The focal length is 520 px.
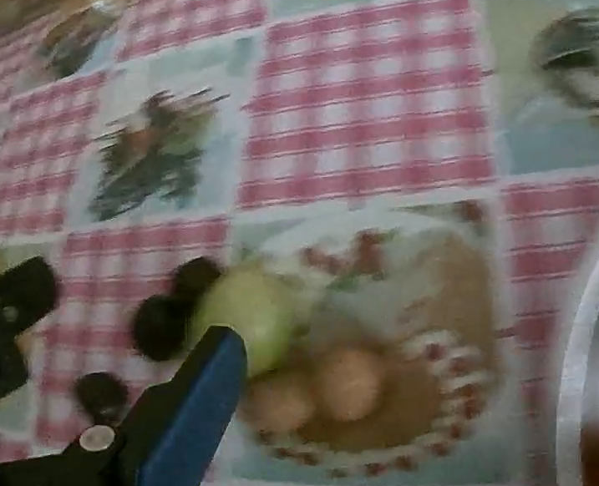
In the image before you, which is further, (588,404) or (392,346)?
(392,346)

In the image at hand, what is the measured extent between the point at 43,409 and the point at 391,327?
7.73 inches

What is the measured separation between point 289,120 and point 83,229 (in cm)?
13.7

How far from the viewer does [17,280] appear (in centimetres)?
15.0

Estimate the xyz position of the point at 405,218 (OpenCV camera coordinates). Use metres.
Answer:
(0.044, -0.010, 0.210)

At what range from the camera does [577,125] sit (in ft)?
0.640

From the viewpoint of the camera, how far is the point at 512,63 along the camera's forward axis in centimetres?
21.9

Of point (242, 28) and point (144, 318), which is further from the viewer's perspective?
point (242, 28)

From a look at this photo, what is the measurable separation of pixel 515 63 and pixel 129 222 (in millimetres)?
216

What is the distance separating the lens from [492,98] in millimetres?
216

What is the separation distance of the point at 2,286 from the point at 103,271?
0.124 m

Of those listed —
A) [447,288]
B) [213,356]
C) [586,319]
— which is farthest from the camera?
[447,288]

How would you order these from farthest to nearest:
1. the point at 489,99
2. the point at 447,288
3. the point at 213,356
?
the point at 489,99 → the point at 447,288 → the point at 213,356

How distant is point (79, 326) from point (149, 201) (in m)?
0.078

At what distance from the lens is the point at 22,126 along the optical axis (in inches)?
13.96

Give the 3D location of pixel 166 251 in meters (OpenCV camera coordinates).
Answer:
(-0.067, 0.005, 0.251)

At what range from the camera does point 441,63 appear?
23.3cm

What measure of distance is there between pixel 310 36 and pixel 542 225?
6.59 inches

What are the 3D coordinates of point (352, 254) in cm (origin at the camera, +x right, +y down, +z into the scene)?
(2.2, 0.5, 21.4)

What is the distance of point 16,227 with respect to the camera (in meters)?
0.311

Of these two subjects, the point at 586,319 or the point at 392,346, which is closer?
the point at 586,319

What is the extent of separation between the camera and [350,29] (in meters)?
0.263

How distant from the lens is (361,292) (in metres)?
0.206
